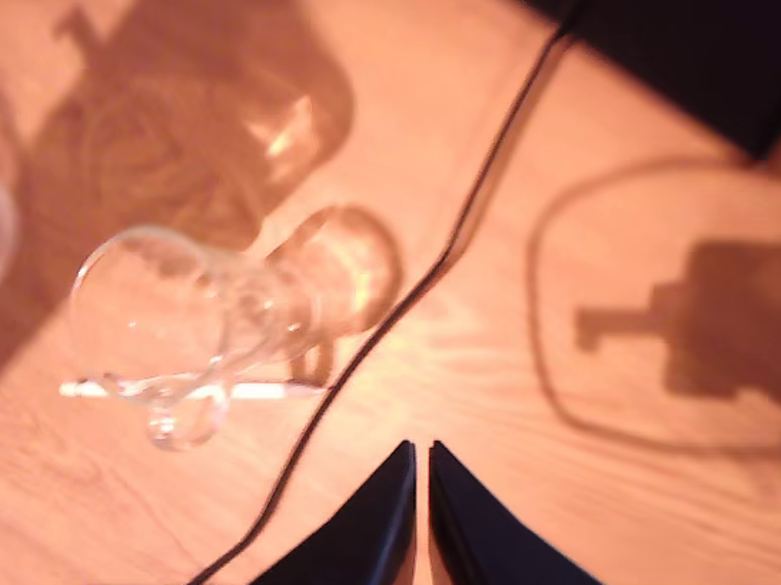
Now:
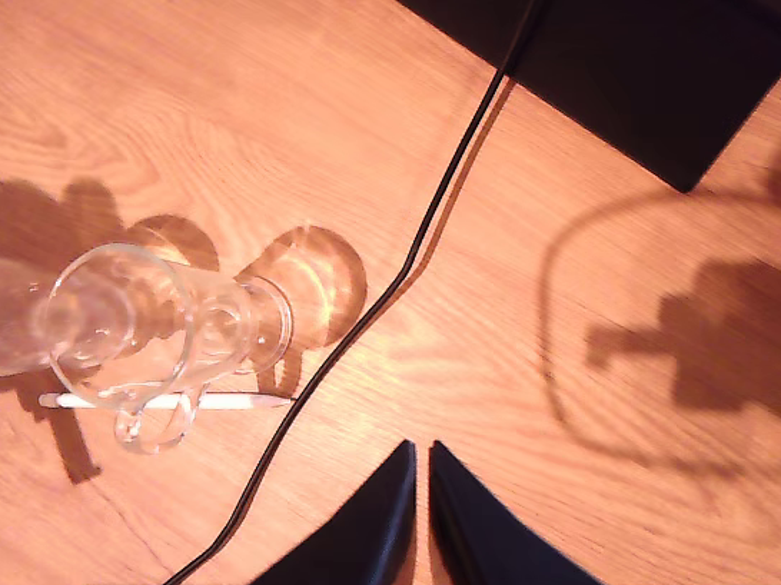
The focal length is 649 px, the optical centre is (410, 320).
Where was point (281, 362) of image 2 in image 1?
[312, 350]
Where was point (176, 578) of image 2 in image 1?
[205, 573]
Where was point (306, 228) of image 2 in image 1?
[339, 207]
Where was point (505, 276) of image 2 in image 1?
[554, 259]
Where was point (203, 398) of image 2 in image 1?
[235, 389]
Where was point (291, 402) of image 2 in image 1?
[322, 392]
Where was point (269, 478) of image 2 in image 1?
[300, 471]
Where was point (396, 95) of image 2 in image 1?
[437, 62]
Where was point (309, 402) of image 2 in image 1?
[342, 392]
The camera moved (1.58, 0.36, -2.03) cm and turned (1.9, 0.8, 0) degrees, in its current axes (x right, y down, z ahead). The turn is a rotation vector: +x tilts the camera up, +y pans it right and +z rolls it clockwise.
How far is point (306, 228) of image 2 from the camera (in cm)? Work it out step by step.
In image 1: (339, 207)
Lens distortion: small
Corrected for the turn = (339, 207) rotated by (-1.9, -0.8, 0) degrees = (330, 229)
Parallax in x = 330 - 306 = 24 px
Pixels from centre = 330 - 410 = -80 px
Depth = (focal length × move right - pixels from centre × move ahead) / parallax = (649 × 1.58 - (-80) × (-2.03)) / 24 = (1025.42 - 162.4) / 24 = 863.02 / 24 = 36.0 cm
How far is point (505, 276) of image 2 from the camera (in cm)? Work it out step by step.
In image 1: (554, 259)
Lens distortion: small
Corrected for the turn = (554, 259) rotated by (-1.9, -0.8, 0) degrees = (544, 281)
Parallax in x = 544 - 505 = 39 px
Pixels from centre = 544 - 410 = 134 px
Depth = (focal length × move right - pixels from centre × move ahead) / parallax = (649 × 1.58 - 134 × (-2.03)) / 39 = (1025.42 - (-272.02)) / 39 = 1297.44 / 39 = 33.3 cm
